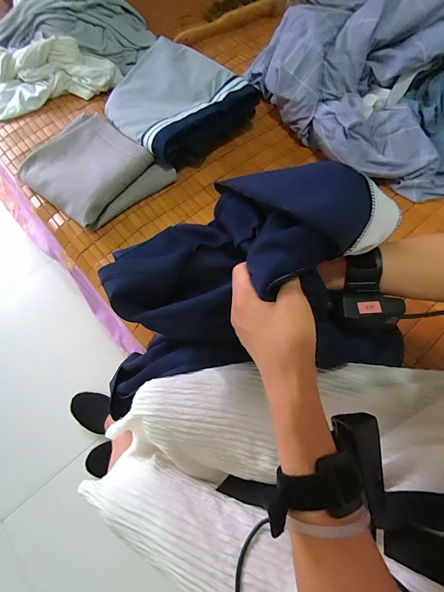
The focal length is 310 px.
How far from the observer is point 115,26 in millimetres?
772

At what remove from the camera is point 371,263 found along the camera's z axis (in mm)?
334

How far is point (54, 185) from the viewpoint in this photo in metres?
0.57

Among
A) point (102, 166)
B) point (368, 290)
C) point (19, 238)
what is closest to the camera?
point (368, 290)

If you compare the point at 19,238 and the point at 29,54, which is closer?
the point at 29,54

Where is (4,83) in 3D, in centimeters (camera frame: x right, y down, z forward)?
(-49.6, -48.5, 71.9)

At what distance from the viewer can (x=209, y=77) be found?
0.63 meters

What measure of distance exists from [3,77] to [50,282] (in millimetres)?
637

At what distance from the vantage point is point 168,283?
13.69 inches

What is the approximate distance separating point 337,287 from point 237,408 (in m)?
0.18

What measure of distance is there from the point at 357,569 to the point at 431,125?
733mm

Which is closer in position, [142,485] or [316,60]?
[142,485]

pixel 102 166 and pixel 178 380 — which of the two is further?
pixel 102 166

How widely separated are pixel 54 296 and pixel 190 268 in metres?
1.01

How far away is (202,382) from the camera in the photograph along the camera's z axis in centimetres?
41.7

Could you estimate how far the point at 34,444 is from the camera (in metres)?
1.00

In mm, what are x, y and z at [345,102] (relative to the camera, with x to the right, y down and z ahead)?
(248, -389, 634)

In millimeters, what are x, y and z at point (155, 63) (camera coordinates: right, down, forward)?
(-139, -490, 666)

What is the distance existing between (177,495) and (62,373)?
916mm

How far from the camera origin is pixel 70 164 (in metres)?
0.59

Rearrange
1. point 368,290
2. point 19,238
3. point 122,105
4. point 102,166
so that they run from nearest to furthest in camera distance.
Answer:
point 368,290, point 102,166, point 122,105, point 19,238

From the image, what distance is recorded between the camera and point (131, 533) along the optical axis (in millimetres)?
378

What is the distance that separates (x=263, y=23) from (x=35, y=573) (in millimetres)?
1592
